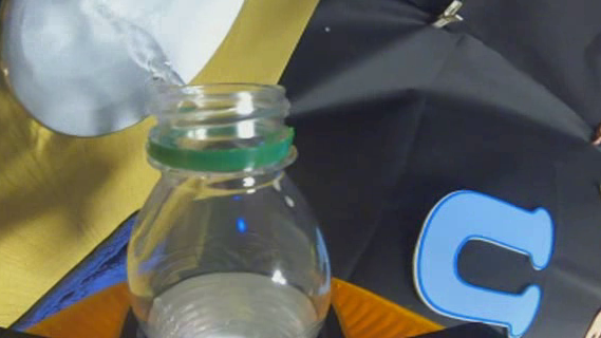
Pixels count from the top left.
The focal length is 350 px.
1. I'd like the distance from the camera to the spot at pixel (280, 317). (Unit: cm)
9.3 centimeters or so.
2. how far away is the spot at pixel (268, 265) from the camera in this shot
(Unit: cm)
9.1 centimeters, roughly.
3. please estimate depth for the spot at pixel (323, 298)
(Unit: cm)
It's roughly 10.5 centimeters from the lens.
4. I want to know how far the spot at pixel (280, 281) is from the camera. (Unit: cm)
It's 9.2 centimeters away.
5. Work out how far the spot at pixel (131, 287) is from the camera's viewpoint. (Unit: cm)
Around 9.3 centimeters.
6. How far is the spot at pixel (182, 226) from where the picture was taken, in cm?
Around 8.8 centimeters.
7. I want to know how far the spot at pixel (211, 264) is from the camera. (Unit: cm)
Maybe 8.7 centimeters.
